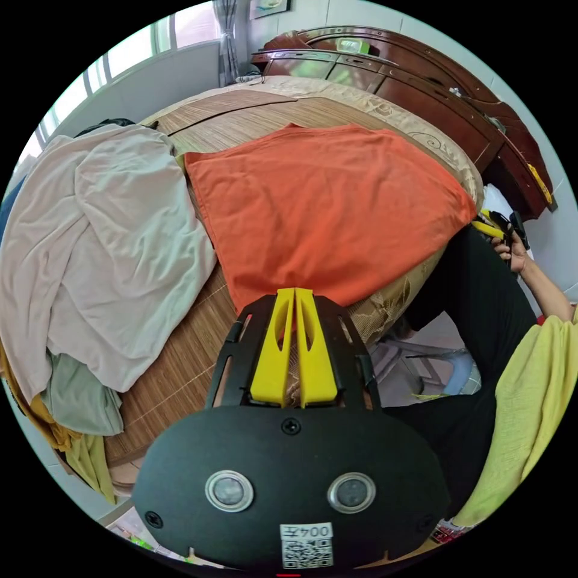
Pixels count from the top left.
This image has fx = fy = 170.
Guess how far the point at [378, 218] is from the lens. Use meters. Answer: From where the picture was taken, the point at [378, 218] is about 0.22 m away.
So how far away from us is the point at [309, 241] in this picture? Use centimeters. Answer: The point at [309, 241] sits 20 cm from the camera.
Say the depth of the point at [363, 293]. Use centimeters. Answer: Measured from the camera, the point at [363, 293] is 19 cm away.
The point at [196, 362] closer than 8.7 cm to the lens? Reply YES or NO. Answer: NO
